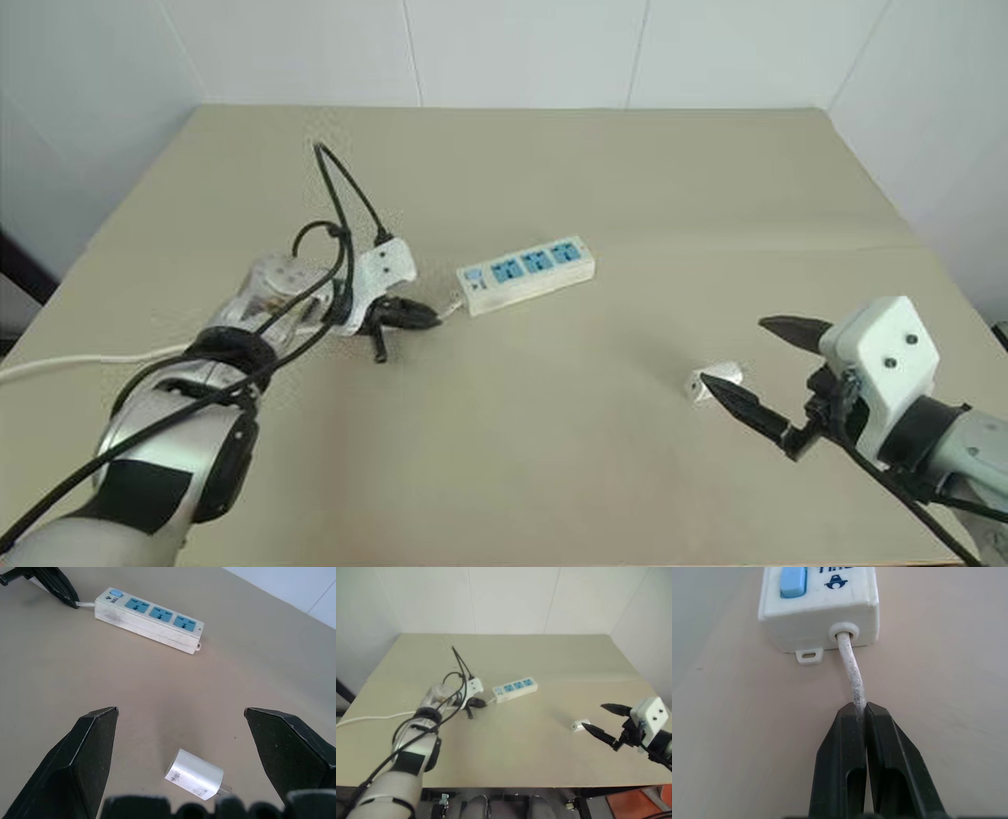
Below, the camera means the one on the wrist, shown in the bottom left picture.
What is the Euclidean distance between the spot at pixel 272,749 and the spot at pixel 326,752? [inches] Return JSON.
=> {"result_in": 0.8}
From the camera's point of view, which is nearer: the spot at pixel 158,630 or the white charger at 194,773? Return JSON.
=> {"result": "white charger at 194,773"}
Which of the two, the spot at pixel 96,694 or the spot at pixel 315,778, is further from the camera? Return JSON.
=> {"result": "spot at pixel 96,694"}
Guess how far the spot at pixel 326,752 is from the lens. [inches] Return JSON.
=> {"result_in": 2.4}
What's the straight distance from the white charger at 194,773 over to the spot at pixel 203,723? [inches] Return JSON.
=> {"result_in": 3.4}
